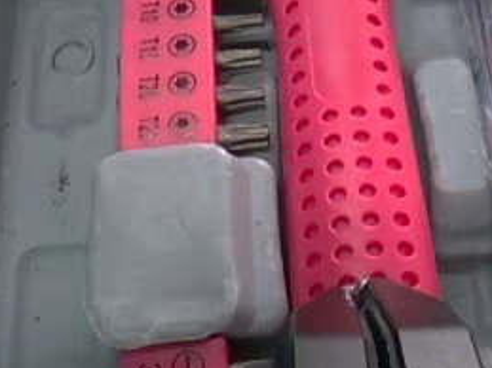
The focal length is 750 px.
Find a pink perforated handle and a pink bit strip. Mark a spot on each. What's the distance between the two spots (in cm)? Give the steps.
Pink perforated handle: at (340, 109), depth ≈ 11.9 cm
Pink bit strip: at (173, 35), depth ≈ 13.0 cm
Gap across the image ≈ 3.2 cm
Depth gap = 13.0 − 11.9 = 1.1 cm
Straight-line distance = √(gap across the image² + depth gap²) = √(3.2² + 1.1²) = 3.4 cm
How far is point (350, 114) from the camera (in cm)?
11.8
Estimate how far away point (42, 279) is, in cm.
12.4
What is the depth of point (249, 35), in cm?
13.5
